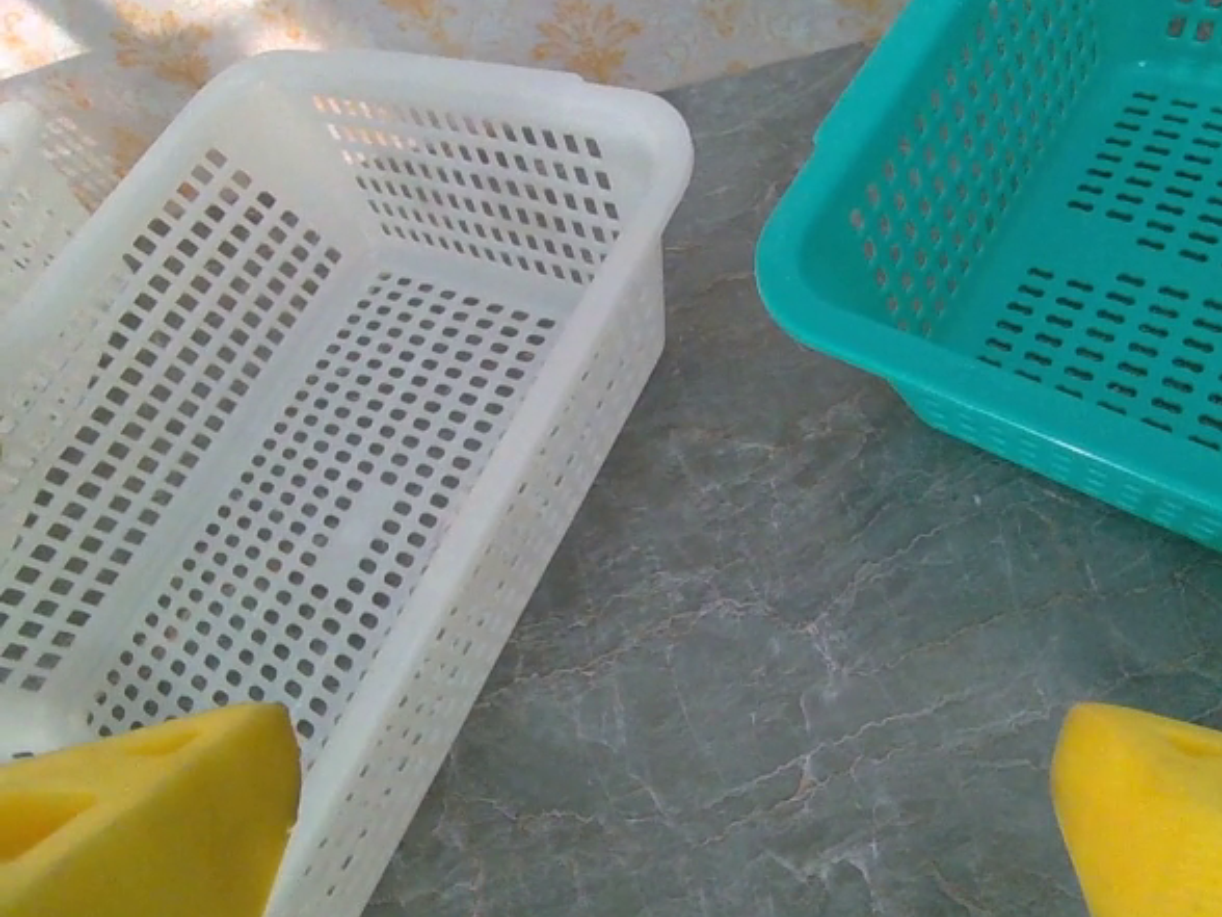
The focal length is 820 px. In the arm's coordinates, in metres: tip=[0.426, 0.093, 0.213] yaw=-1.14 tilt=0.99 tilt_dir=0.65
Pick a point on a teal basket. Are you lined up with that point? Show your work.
Teal basket: at (1054, 215)
Spot straight below the gripper: (869, 829)
Gap right in the image: about 0.101 m
Gap up in the image: about 0.222 m
Image right, in the arm's axes = (cos(yaw), sin(yaw)) = (cos(-1.14), sin(-1.14)) = (0.418, -0.909)
Image up, in the arm's axes = (-sin(yaw), cos(yaw)) = (0.909, 0.418)
Move = gap right * image right + gap up * image up = 0.101 * (0.418, -0.909) + 0.222 * (0.909, 0.418) = (0.244, 0.001) m
Target = tip + move = (0.426, 0.093) + (0.244, 0.001) = (0.670, 0.094) m
Length of the move = sqrt(0.244^2 + 0.001^2) = 0.244 m
Lined up (within 0.02 m)? 0.244 >= 0.02, so no
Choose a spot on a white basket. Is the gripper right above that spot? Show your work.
White basket: at (302, 475)
Spot straight below the gripper: (869, 829)
Gap right in the image: about -0.244 m
Gap up in the image: about 0.155 m
Image right, in the arm's axes = (cos(yaw), sin(yaw)) = (cos(-1.14), sin(-1.14)) = (0.418, -0.909)
Image up, in the arm's axes = (-sin(yaw), cos(yaw)) = (0.909, 0.418)
Move = gap right * image right + gap up * image up = -0.244 * (0.418, -0.909) + 0.155 * (0.909, 0.418) = (0.039, 0.287) m
Target = tip + move = (0.426, 0.093) + (0.039, 0.287) = (0.465, 0.380) m
Length of the move = sqrt(0.039^2 + 0.287^2) = 0.290 m
Lined up (within 0.02 m)? 0.290 >= 0.02, so no
